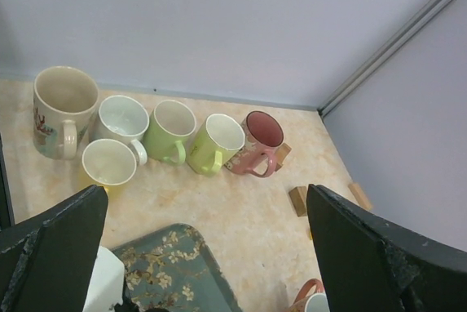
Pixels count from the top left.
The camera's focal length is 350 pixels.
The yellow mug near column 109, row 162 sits 16.8 inches from the gripper's fingertips.
